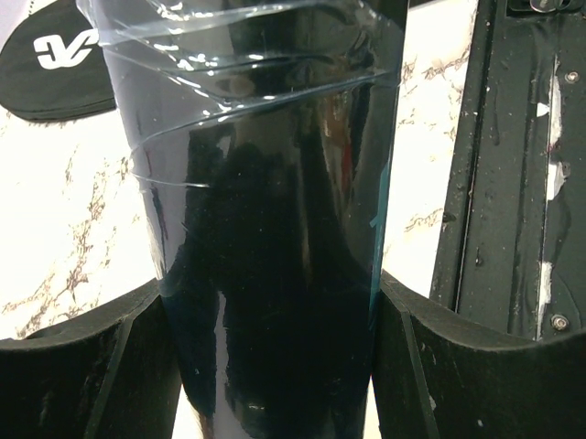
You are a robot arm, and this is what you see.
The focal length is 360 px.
Can you tell how far the spot at column 246, row 185 is from the camera, in inches?
3.0 inches
How far away from the viewer does the spot at column 117, row 282 sit, in inches?
15.7 inches
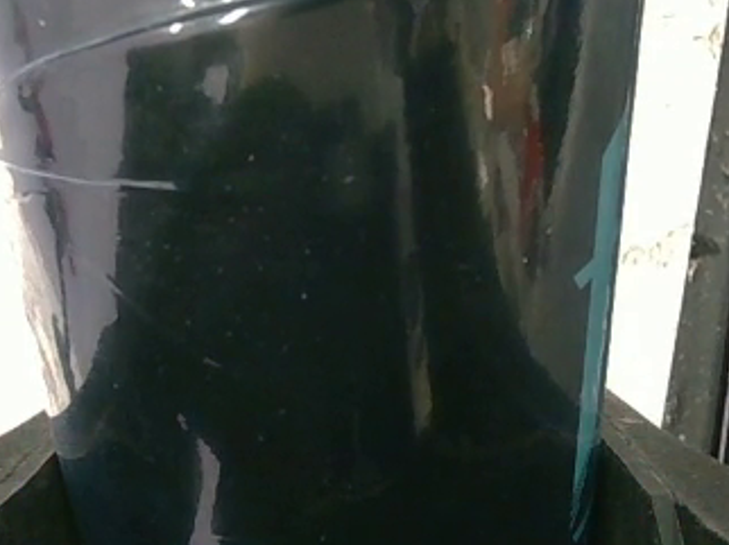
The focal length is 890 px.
Can you tell how far the spot at column 161, row 460 is from the camera, in inches?
3.5 inches
How far away from the viewer does the spot at column 10, row 50 sit, in inches?
3.0 inches
